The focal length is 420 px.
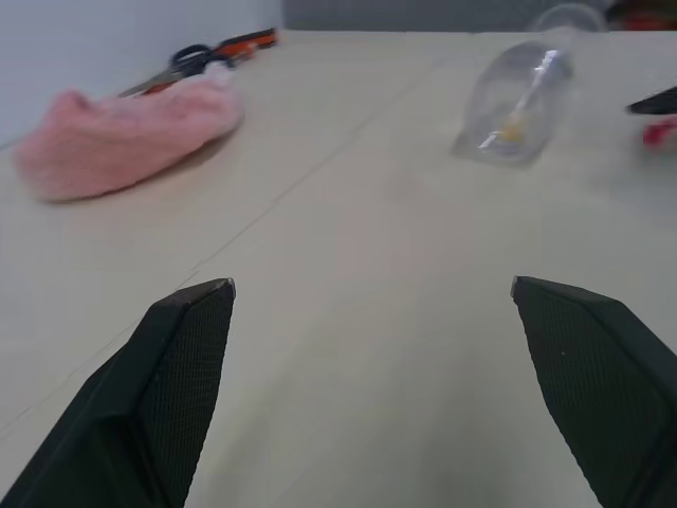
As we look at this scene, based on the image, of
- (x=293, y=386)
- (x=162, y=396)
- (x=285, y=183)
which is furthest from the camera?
(x=285, y=183)

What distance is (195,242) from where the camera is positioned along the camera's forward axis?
282 millimetres

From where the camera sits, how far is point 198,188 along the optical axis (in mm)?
338

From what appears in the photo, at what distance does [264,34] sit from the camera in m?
0.691

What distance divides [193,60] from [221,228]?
1.481 feet

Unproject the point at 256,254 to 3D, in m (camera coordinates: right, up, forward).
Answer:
(-0.054, -0.001, 0.265)

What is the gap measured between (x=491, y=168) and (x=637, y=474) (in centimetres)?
27.6

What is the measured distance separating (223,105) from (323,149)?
0.131m

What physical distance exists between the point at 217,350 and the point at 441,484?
3.46 inches

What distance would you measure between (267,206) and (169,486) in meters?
0.255

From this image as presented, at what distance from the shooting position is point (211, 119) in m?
0.398

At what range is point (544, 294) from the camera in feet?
0.294

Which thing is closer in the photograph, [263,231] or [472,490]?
[472,490]

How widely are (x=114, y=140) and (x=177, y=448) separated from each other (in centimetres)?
31.6

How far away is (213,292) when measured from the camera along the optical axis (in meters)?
0.089

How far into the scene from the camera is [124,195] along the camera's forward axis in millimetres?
343

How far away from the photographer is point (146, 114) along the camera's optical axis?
0.369m

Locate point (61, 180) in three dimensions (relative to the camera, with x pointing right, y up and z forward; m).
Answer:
(-0.227, 0.059, 0.332)

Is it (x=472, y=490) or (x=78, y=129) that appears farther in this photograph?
(x=78, y=129)

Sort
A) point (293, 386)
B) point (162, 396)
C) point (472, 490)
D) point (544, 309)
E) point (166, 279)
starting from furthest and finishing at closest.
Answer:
point (166, 279), point (293, 386), point (472, 490), point (544, 309), point (162, 396)

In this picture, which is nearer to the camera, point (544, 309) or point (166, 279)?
point (544, 309)

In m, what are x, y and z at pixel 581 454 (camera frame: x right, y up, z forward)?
(0.044, -0.037, 0.075)

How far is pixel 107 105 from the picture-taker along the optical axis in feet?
1.108
